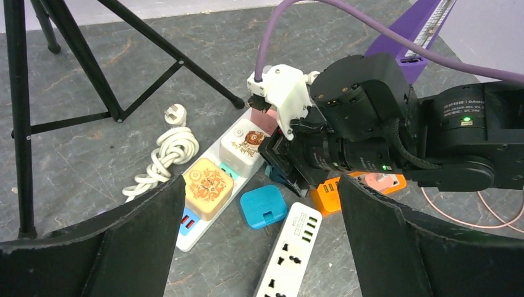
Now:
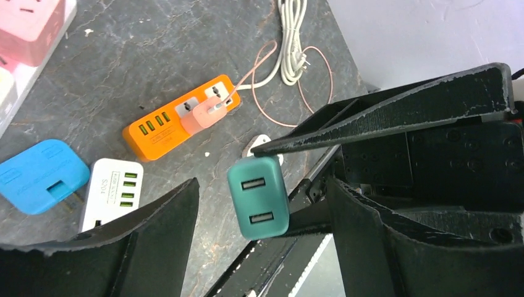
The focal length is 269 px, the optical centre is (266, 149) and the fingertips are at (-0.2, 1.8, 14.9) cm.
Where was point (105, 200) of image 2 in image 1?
[293, 231]
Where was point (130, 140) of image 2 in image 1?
[316, 197]
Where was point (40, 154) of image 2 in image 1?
[265, 192]
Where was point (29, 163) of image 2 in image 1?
[259, 195]
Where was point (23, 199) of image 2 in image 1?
[250, 216]
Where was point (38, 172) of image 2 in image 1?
[261, 202]
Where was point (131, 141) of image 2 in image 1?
[316, 198]
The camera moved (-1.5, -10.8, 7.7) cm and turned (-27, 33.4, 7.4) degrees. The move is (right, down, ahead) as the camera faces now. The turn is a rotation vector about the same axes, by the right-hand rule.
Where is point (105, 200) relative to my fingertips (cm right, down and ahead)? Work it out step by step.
In image 1: (293, 231)
Lens distortion: small
With the camera's turn undone = (293, 231) rotated by (27, -33.4, -7.4) degrees = (127, 106)
Disparity in y = 106 - 200 = -94 px
Pixels from centre = 106 - 149 = -43 px
Depth = (focal length * move down - pixels from centre * move ahead) / disparity = (269 * (-10.8) - (-43) * 7.7) / (-94) = (-2905.2 - (-331.1)) / (-94) = -2574.1 / (-94) = 27.4 cm
Right of the camera = (x - centre x) * depth / focal length = (105 - 266) * 27.4 / 269 = -16.4 cm
Down from the camera = (y - centre y) * depth / focal length = (200 - 149) * 27.4 / 269 = 5.2 cm
Offset = (right, down, depth) - fingertips = (-16.4, 5.2, 27.4) - (-0.2, 1.8, 14.9) = (-16.2, 3.4, 12.5) cm
Between the fingers? no
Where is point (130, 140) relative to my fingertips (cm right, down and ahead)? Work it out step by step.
In image 1: (316, 197)
Lens distortion: small
With the camera's turn undone = (316, 197) rotated by (27, -33.4, -7.4) degrees = (146, 66)
Disparity in y = 66 - 140 = -74 px
Pixels from centre = 66 - 149 = -83 px
Depth = (focal length * move down - pixels from centre * move ahead) / disparity = (269 * (-10.8) - (-83) * 7.7) / (-74) = (-2905.2 - (-639.1)) / (-74) = -2266.1 / (-74) = 30.6 cm
Right of the camera = (x - centre x) * depth / focal length = (130 - 266) * 30.6 / 269 = -15.5 cm
Down from the camera = (y - centre y) * depth / focal length = (140 - 149) * 30.6 / 269 = -1.0 cm
Offset = (right, down, depth) - fingertips = (-15.5, -1.0, 30.6) - (-0.2, 1.8, 14.9) = (-15.3, -2.8, 15.7) cm
Between the fingers? no
